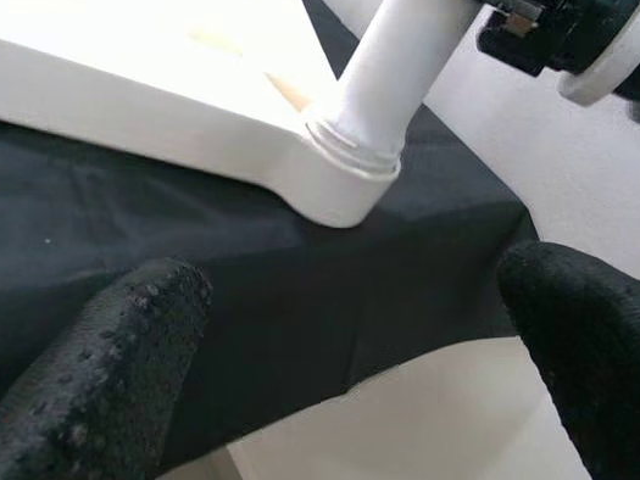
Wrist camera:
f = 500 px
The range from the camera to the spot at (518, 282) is 9.4 centimetres.
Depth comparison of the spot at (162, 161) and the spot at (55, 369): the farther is the spot at (162, 161).
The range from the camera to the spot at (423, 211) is 29.1 centimetres.
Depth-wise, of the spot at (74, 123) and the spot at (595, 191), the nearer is the spot at (74, 123).
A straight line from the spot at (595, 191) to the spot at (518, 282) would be 29.9 centimetres long.
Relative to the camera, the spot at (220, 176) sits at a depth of 22.4 centimetres.
